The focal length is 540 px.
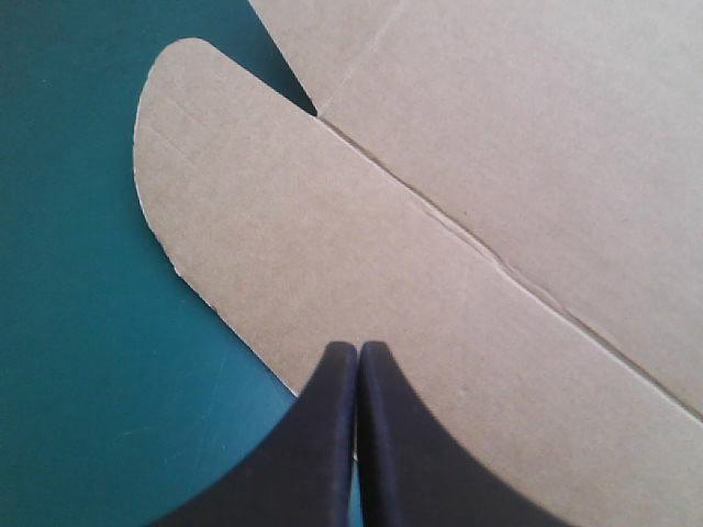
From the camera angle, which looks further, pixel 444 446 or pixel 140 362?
pixel 140 362

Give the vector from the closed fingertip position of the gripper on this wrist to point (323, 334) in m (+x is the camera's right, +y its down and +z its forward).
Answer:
(-0.013, 0.010, 0.116)

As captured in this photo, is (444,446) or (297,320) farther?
(297,320)

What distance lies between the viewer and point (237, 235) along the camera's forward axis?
0.264 meters

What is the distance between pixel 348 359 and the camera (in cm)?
10.7

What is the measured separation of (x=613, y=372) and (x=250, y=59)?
0.790 ft

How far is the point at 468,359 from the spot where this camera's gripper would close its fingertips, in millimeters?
118

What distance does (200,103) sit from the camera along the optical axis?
30.0cm

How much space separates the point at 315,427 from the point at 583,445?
0.550 feet

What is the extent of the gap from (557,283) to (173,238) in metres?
0.181

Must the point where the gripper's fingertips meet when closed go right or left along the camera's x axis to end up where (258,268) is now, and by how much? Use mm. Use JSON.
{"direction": "left", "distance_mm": 45}

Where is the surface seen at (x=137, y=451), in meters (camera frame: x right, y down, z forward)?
(-0.087, 0.087, 0.223)

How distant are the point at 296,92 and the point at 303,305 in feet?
0.398

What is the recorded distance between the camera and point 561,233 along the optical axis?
0.247 metres

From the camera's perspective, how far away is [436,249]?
9.85 inches

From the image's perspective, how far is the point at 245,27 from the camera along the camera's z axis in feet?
1.043

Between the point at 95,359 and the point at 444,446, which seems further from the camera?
the point at 95,359

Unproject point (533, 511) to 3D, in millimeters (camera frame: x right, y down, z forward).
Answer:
(21, 31, 63)

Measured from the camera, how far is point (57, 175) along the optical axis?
284 millimetres

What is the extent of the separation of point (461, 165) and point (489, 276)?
0.192ft

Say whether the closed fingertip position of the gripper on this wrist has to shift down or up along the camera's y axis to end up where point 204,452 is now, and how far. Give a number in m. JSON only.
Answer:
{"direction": "down", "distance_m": 0.054}

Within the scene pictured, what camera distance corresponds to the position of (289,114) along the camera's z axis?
290 mm

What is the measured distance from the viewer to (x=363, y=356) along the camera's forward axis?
0.356ft

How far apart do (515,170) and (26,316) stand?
238mm

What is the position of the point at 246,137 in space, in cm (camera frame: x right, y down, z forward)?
(-5.5, -5.3, 28.7)
